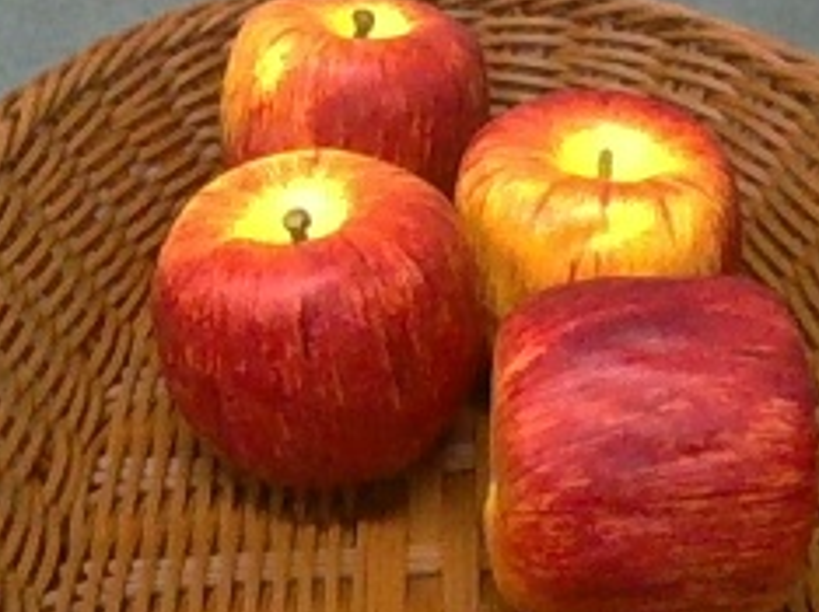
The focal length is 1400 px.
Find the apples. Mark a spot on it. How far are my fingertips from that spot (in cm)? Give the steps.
Where the fingertips would meet: at (516, 503), depth ≈ 10.2 cm
Apples: at (313, 316), depth ≈ 27.4 cm
Forward = object depth - fingertip depth = 27.4 - 10.2 = 17.2 cm
Right of the fingertips ≈ -2.5 cm
Down from the fingertips ≈ 0.0 cm
Distance = √(forward² + right² + down²) = √(17.2² + (-2.5)² + 0.0²) = 17.4 cm
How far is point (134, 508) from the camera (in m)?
0.31
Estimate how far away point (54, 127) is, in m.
0.36
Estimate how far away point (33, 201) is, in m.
0.34
